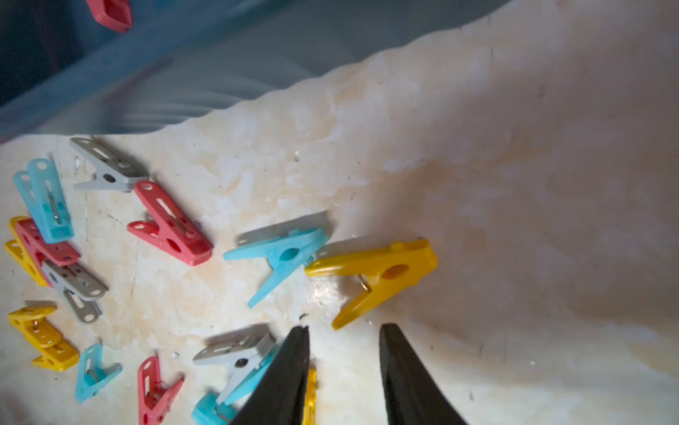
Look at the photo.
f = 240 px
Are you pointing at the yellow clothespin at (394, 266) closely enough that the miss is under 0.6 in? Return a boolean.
false
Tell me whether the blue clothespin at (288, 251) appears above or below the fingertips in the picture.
above
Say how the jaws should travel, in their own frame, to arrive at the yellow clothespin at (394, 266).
right 0.8 in, then up 0.9 in, then forward 0.6 in
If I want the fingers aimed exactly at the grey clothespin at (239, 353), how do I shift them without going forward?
left 2.2 in, then down 1.4 in
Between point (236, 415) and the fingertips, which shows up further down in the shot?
point (236, 415)
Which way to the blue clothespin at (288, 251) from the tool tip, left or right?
left
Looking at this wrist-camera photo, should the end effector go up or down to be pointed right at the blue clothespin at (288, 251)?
up
